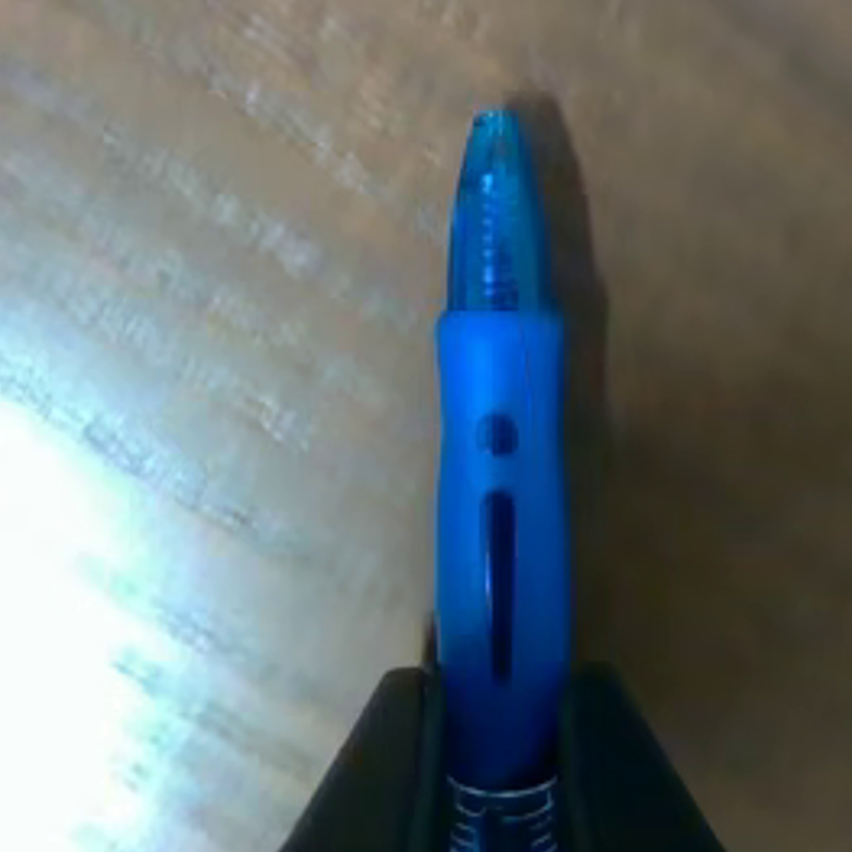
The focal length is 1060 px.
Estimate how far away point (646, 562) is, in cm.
10.0
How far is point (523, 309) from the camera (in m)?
0.088
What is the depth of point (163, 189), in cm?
9.4
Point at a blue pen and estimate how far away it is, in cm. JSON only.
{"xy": [500, 594], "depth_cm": 8.7}
